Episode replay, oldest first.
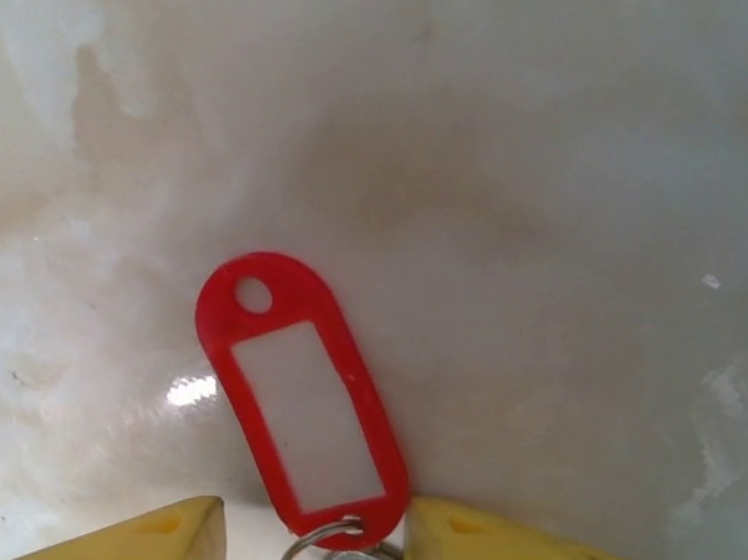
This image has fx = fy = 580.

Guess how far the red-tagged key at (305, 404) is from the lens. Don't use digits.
Eighty-nine millimetres.

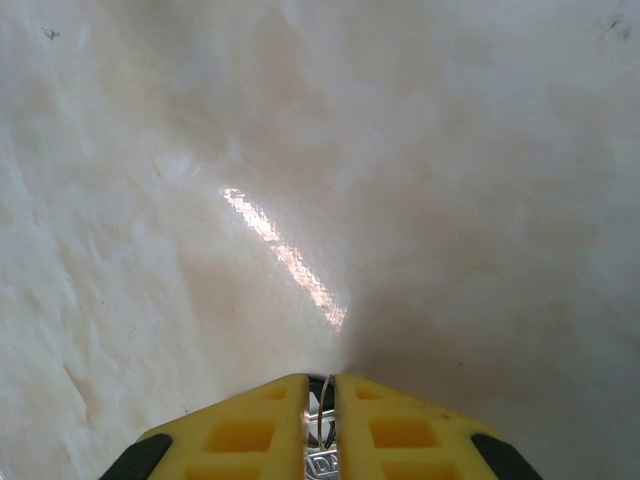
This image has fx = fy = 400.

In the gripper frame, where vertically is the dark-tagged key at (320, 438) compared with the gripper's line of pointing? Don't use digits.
Twenty millimetres down.

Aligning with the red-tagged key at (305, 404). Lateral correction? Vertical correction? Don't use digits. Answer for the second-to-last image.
Two millimetres to the left / twenty millimetres up.

